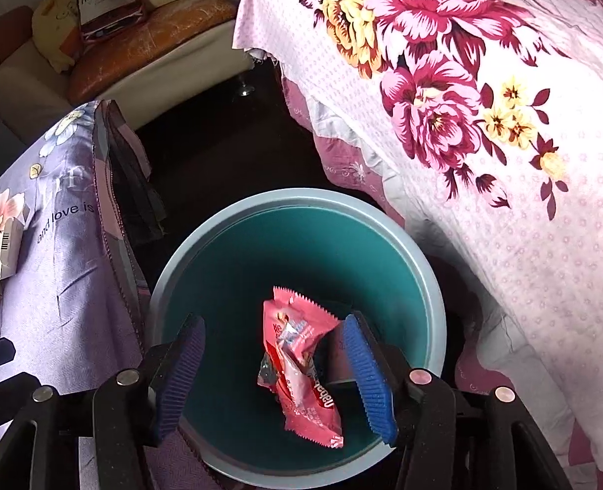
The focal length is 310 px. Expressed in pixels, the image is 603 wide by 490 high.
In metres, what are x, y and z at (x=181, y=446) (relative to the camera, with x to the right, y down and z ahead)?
(-0.081, 0.143, 0.168)

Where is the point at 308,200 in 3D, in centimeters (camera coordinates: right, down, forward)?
(0.6, -3.7, 25.1)

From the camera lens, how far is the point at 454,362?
1.376 ft

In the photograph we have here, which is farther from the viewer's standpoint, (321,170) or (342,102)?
(321,170)

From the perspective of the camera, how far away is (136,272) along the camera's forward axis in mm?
289

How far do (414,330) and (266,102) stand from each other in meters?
1.065

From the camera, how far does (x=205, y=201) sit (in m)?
0.908

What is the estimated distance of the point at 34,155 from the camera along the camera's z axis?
33.6cm

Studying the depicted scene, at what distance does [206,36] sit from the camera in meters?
0.773

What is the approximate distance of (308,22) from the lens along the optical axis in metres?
0.319

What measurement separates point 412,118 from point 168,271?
0.262 meters

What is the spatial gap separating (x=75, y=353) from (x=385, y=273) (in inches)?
10.34

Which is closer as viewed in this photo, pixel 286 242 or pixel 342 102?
pixel 286 242

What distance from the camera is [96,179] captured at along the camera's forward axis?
285 mm

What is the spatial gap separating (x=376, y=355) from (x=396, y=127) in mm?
266

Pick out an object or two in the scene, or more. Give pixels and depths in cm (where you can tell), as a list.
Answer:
- teal trash bin [303,240]: 30.1 cm
- pink snack wrapper [303,380]
- pink floral cloth [501,131]: 17.3 cm
- sofa [120,52]: 71.4 cm

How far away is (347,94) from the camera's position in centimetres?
34.7
